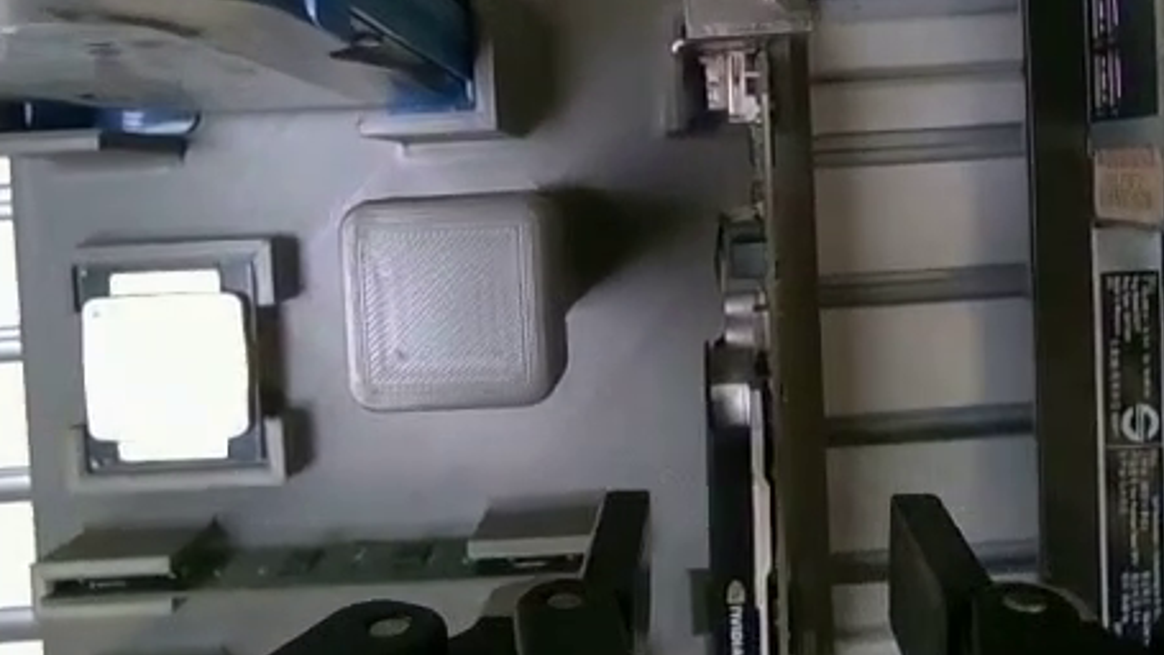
Q: From this view, does the ribbed grey block at (454, 295) appear narrower than 0.5 in?
A: no
Q: Toward which side of the image, left or right, must the gpu move to be horizontally centred?
A: left
Q: Is the square silver chip on the right-hand or left-hand side of the gpu in this picture?
A: left
Q: How do I get the gpu at (768, 318) to the location of the grey tray at (622, 228)? Answer in camera directions: left/right, up/down, forward/back. I need it in inches. Positive means right and down and forward.
A: -1.3, -0.6, +2.9
Q: From the square silver chip, is the grey tray at (622, 228) down or up in the frame?
A: up
Q: To reach the gpu, which way would the ribbed grey block at (454, 295) need to slide across the image, right or left?
A: right
